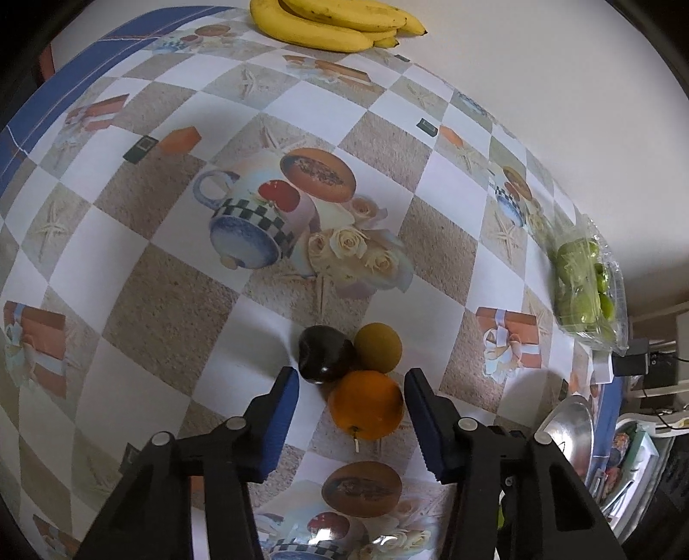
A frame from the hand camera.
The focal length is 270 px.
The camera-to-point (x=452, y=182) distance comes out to 19.5 cm.
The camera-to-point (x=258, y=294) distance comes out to 13.2 cm.
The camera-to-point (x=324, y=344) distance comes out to 11.8 cm.
